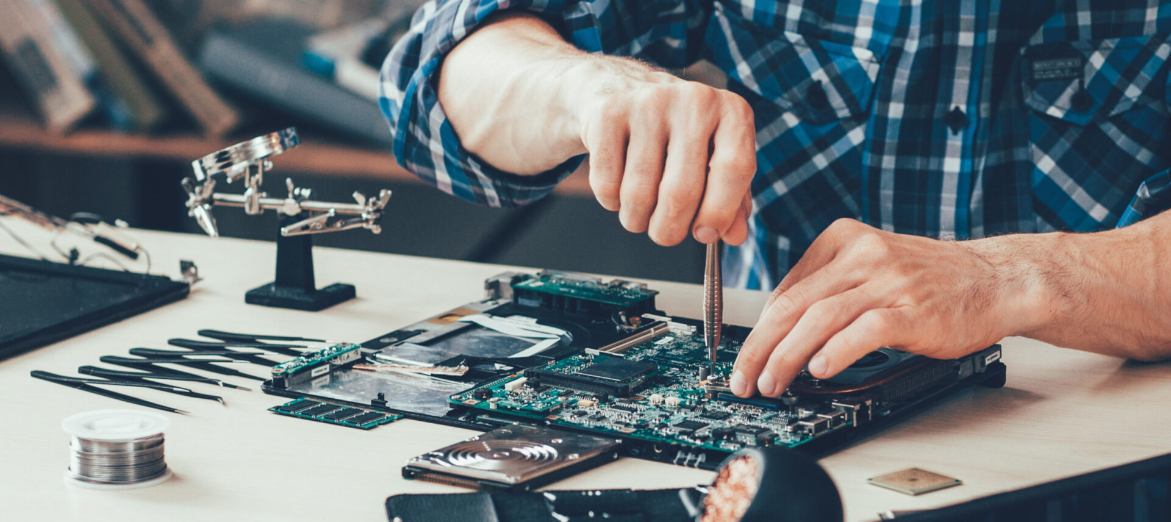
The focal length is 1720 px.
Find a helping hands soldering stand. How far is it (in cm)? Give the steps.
Position in the image: (291, 219)
Endpoints: (213, 153), (354, 291)
Span in pixels = √((354 - 213)² + (291 - 153)²) = 197 px
Physical span ≈ 13.2 cm
Distance from the camera = focal length × physical span / span in pixels = 1720 × 13.2 / 197 = 115.2 cm
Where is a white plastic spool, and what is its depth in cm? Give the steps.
Position in the image: (115, 433)
Endpoints: (61, 427), (161, 435)
Span in pixels = √((161 - 61)² + (435 - 427)²) = 100 px
Physical span ≈ 4.9 cm
Distance from the camera = focal length × physical span / span in pixels = 1720 × 4.9 / 100 = 84.3 cm
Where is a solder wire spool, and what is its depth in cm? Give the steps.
Position in the image: (116, 449)
Endpoints: (69, 449), (163, 450)
Span in pixels = √((163 - 69)² + (450 - 449)²) = 94 px
Physical span ≈ 4.5 cm
Distance from the camera = focal length × physical span / span in pixels = 1720 × 4.5 / 94 = 82.3 cm
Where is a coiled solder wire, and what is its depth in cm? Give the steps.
Position in the image: (116, 460)
Endpoints: (69, 461), (164, 459)
Span in pixels = √((164 - 69)² + (461 - 459)²) = 95 px
Physical span ≈ 4.6 cm
Distance from the camera = focal length × physical span / span in pixels = 1720 × 4.6 / 95 = 83.3 cm
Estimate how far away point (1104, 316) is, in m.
0.993
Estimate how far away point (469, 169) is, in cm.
121.6
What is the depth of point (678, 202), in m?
0.910
